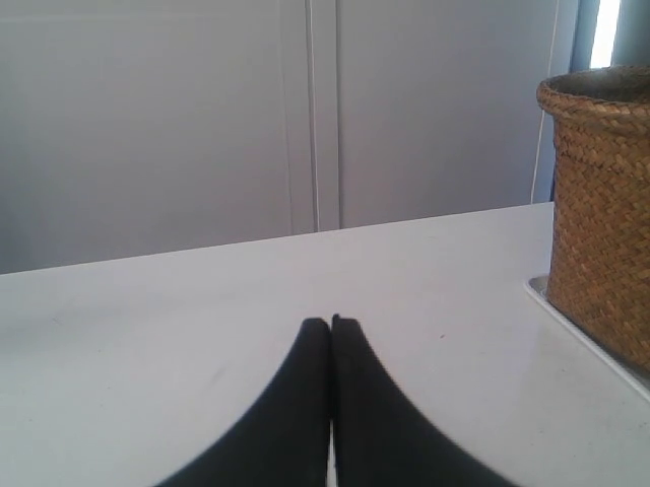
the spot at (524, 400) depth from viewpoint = 408 millimeters
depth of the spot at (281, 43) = 957 millimeters
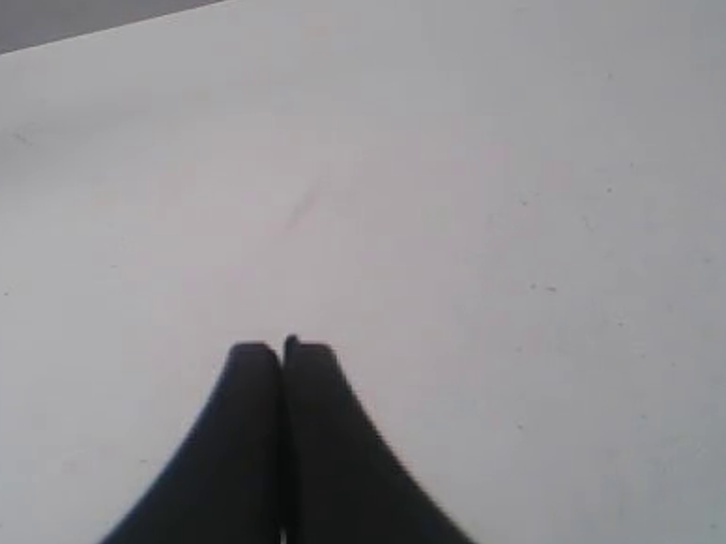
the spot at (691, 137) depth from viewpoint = 452 millimeters
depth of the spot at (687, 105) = 476 millimeters
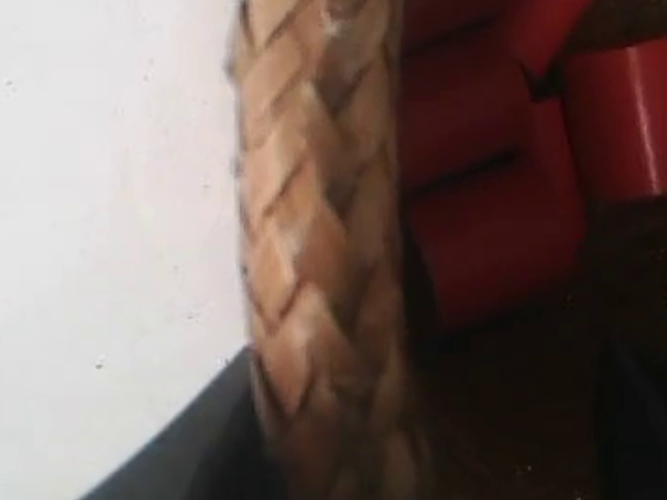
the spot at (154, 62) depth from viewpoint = 299 millimeters
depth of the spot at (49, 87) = 292 millimeters
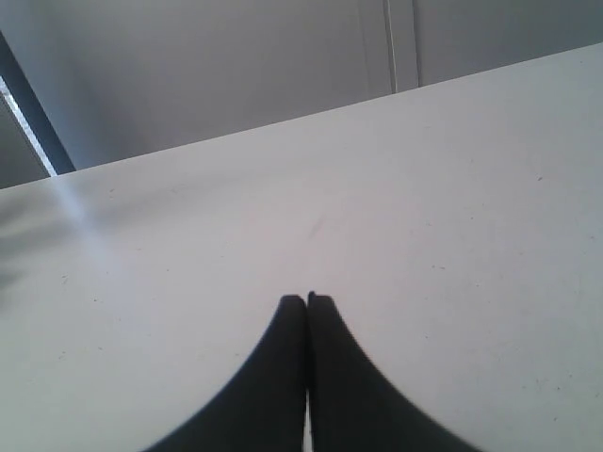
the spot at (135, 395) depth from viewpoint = 318 millimeters
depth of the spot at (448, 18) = 966 millimeters
